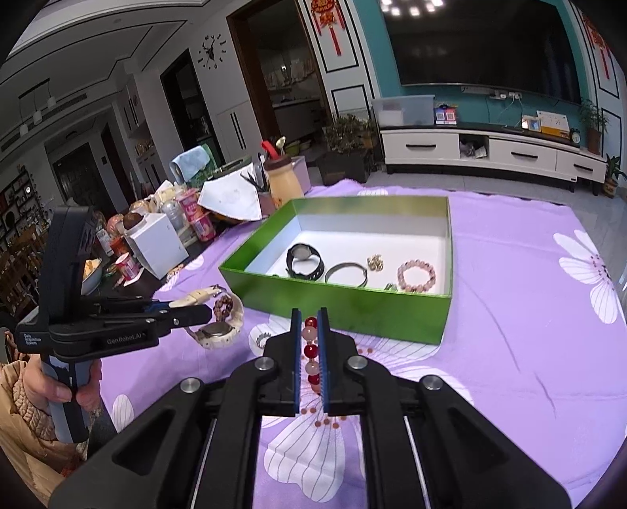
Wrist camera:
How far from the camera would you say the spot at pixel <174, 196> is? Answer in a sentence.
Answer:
The camera is 0.67 metres from the spot at pixel <174, 196>.
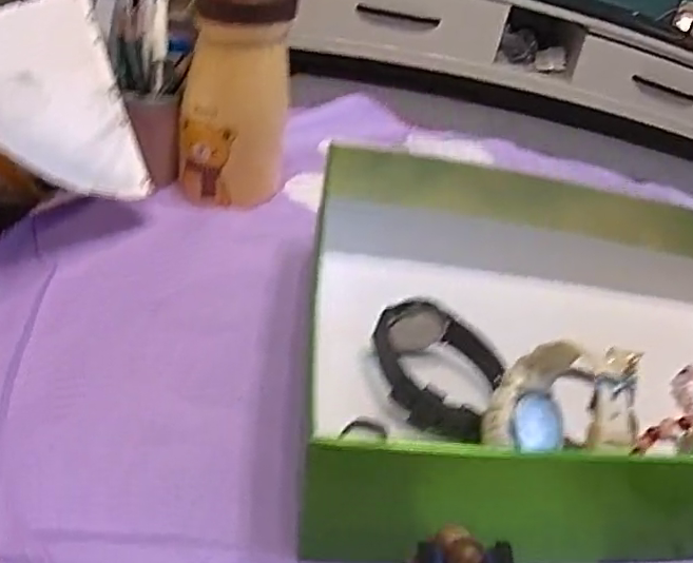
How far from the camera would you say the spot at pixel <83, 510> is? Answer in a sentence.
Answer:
The camera is 0.23 metres from the spot at pixel <83, 510>.
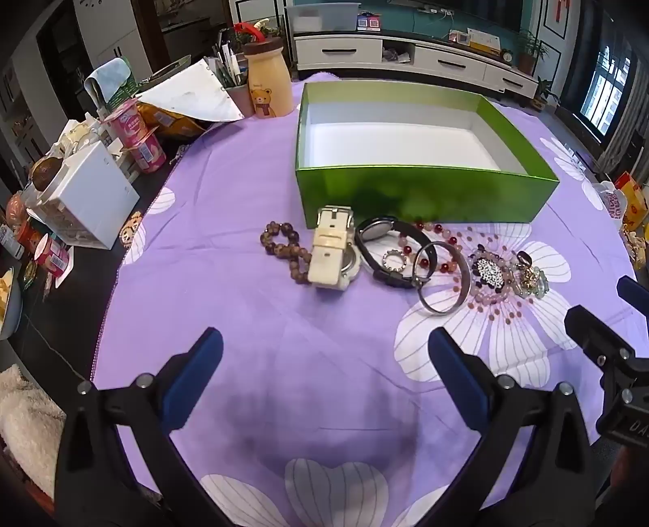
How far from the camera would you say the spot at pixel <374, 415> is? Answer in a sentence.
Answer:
The camera is 0.15 metres from the spot at pixel <374, 415>.
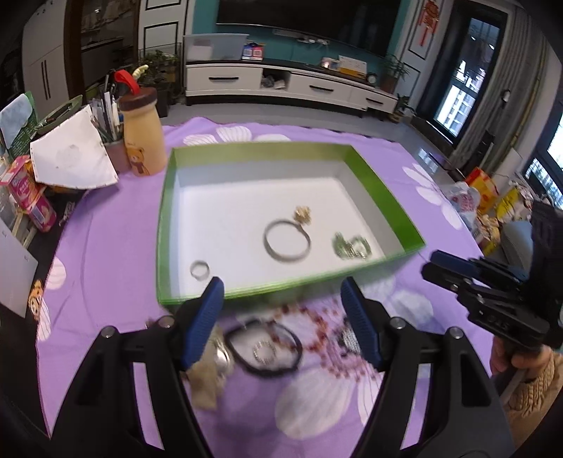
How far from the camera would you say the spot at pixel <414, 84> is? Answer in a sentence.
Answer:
The camera is 1.87 metres from the spot at pixel <414, 84>.
